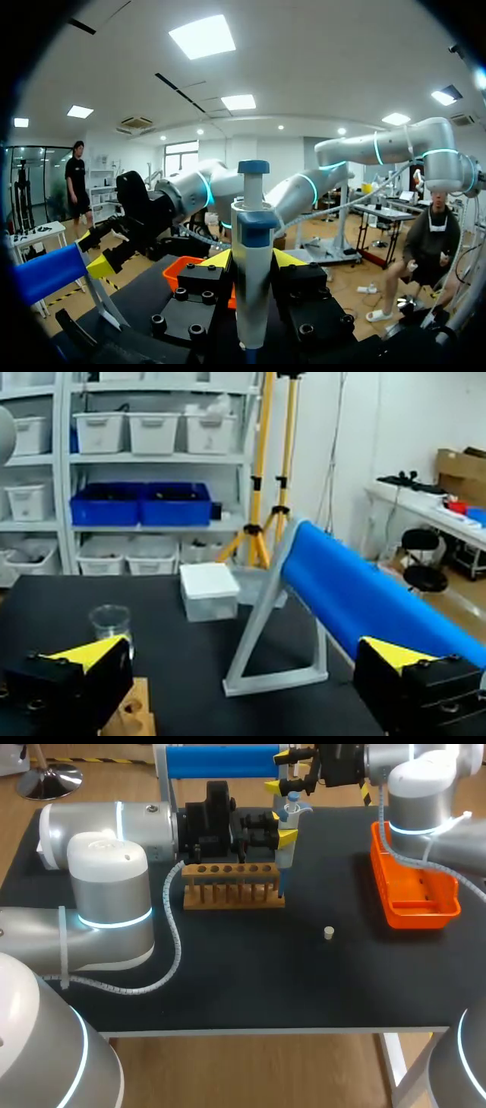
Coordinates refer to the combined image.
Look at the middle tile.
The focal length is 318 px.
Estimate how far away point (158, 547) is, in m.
2.130
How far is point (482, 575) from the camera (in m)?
2.597
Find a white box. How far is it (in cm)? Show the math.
Pixel: (210, 586)
Edge pixels: (183, 594), (239, 587)
Size in the image = sqrt((239 - 183)^2 + (594 - 587)^2) = 56 px
True size: about 11.0 cm
Depth = focal length * true size / size in the image = 318 * 11.0 / 56 = 62.5 cm
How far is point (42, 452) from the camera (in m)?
1.641
